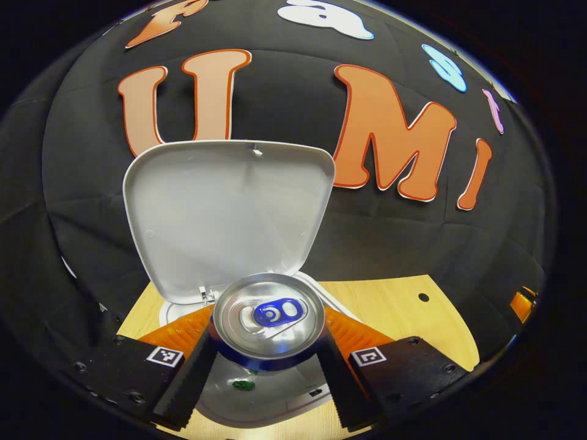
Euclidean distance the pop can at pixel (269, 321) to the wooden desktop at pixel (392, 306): 700mm.
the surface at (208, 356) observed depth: 77mm.
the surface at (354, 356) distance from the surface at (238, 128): 402mm.
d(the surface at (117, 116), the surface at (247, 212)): 453mm.
